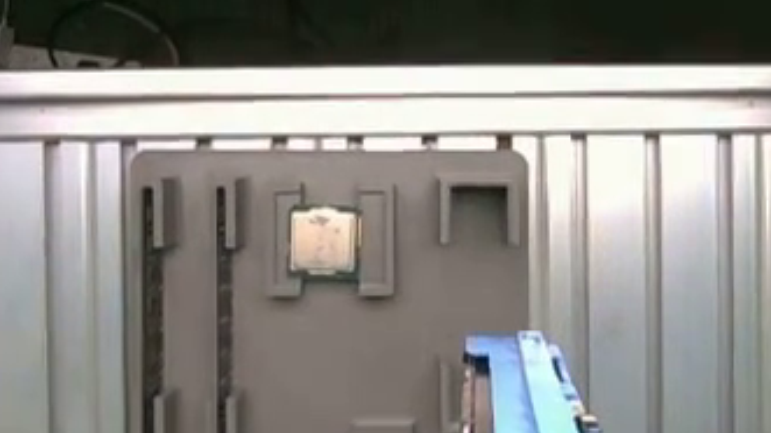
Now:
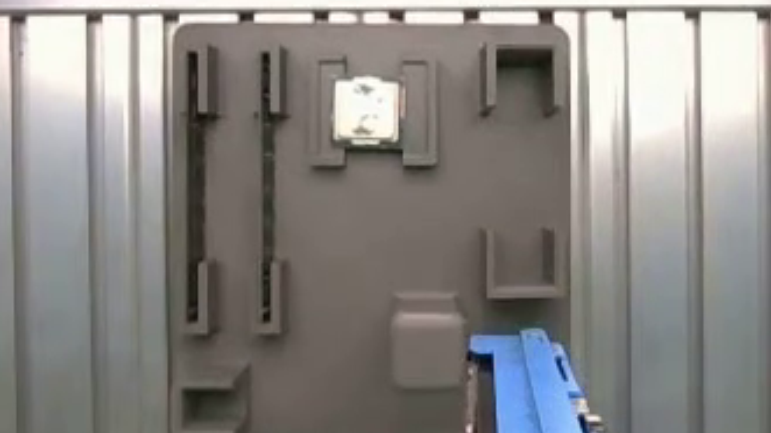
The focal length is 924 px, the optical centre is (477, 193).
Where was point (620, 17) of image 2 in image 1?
[580, 140]
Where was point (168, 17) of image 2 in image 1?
[126, 143]
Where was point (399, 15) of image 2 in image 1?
[358, 140]
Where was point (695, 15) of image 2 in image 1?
[655, 137]
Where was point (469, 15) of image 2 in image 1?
[428, 139]
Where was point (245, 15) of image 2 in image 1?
[203, 140]
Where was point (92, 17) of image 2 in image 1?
[49, 143]
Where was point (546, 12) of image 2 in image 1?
[504, 137]
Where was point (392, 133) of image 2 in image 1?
[348, 264]
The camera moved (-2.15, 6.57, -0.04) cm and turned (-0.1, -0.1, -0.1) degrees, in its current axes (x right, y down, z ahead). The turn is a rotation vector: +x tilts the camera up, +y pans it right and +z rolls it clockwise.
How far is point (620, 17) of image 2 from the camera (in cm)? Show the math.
Same point in image 1: (580, 140)
Lens distortion: small
Corrected for the turn = (580, 140) rotated by (0.1, 0.1, 0.1) degrees = (582, 139)
Disparity in y = 139 - 17 = 122 px
Pixels from centre = 139 - 193 = -54 px
Depth = (focal length * move down - pixels from centre * move ahead) / disparity = (924 * 6.57 - (-54) * (-0.04)) / 122 = (6070.68 - 2.16) / 122 = 6068.52 / 122 = 49.7 cm
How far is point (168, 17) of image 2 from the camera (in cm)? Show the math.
Same point in image 1: (126, 143)
Lens distortion: small
Corrected for the turn = (126, 143) rotated by (0.1, 0.1, 0.1) degrees = (128, 141)
Disparity in y = 141 - 17 = 124 px
Pixels from centre = 141 - 193 = -52 px
Depth = (focal length * move down - pixels from centre * move ahead) / disparity = (924 * 6.57 - (-52) * (-0.04)) / 124 = (6070.68 - 2.08) / 124 = 6068.6 / 124 = 48.9 cm
